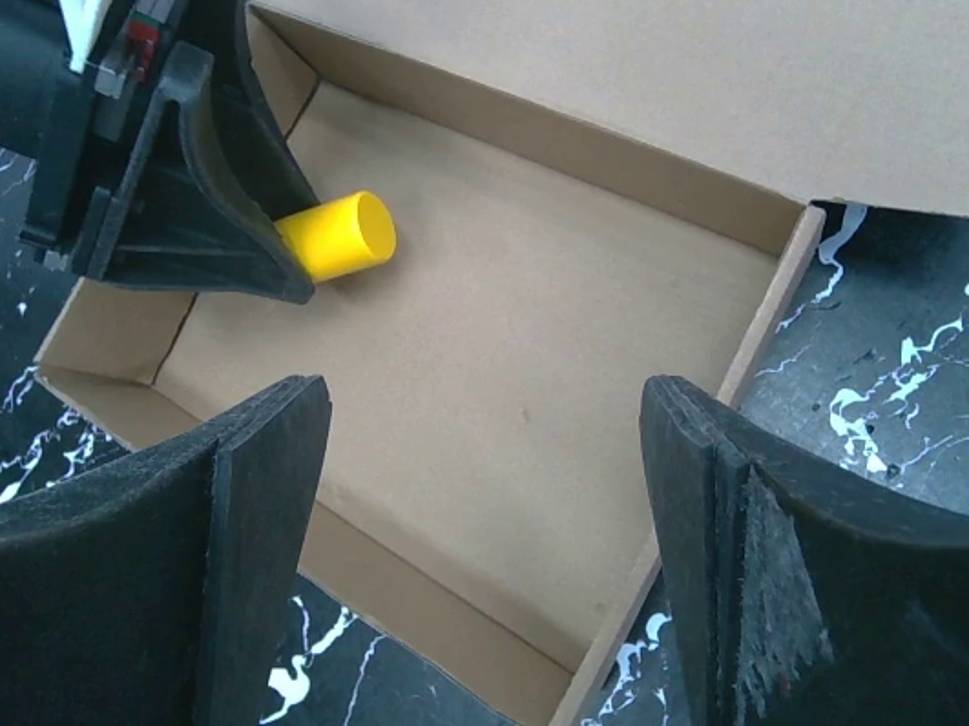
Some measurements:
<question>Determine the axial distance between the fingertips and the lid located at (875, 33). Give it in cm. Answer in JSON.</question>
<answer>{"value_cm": 13.0}</answer>
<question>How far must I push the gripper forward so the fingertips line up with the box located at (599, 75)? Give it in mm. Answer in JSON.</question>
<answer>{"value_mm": 145}</answer>
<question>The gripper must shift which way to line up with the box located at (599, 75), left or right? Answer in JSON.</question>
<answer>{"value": "right"}</answer>
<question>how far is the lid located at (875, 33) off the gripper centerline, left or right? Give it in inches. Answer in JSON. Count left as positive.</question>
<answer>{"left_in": -4.9}</answer>
